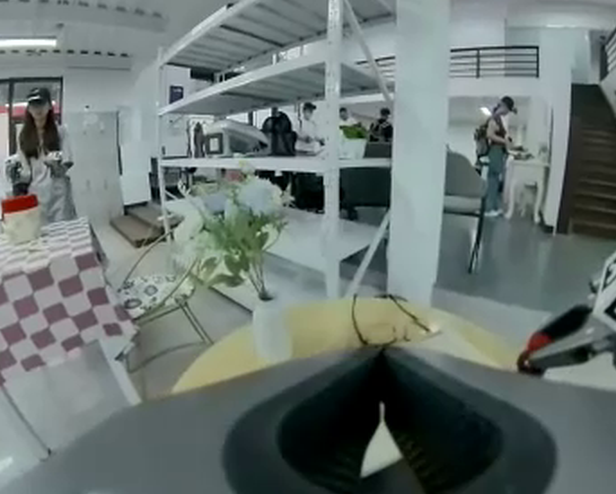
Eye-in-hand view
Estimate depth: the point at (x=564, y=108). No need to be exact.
Along the camera's viewing axis, the point at (x=564, y=108) is 1.8 m out.
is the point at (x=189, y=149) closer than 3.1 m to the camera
No.
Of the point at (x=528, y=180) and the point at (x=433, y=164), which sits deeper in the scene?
When the point at (x=528, y=180) and the point at (x=433, y=164) are compared by camera distance, the farther is the point at (x=528, y=180).
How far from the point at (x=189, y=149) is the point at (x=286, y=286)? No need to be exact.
Measured point to point, the point at (x=286, y=286) and the point at (x=189, y=149) are 4.8 m apart.
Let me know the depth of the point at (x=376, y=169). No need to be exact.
Measured from the camera, the point at (x=376, y=169) is 1.7 m away.
